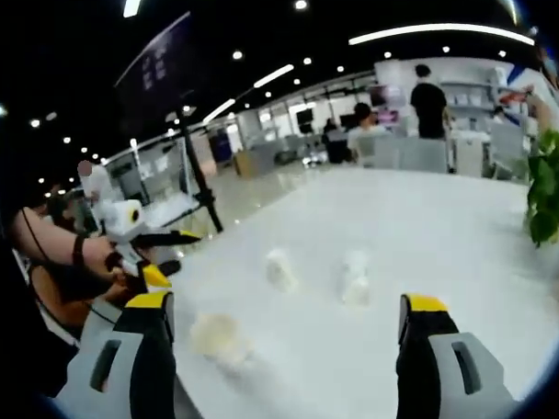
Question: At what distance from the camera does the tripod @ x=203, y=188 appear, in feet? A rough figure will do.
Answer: approx. 3ft

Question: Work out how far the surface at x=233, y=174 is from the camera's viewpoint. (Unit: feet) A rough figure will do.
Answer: approx. 17ft

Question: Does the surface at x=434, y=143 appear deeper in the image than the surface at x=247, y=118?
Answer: no

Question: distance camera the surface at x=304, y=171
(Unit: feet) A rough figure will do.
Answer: approx. 15ft

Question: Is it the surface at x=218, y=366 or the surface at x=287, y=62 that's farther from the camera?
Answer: the surface at x=287, y=62

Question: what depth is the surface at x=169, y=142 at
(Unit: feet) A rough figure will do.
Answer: approx. 16ft

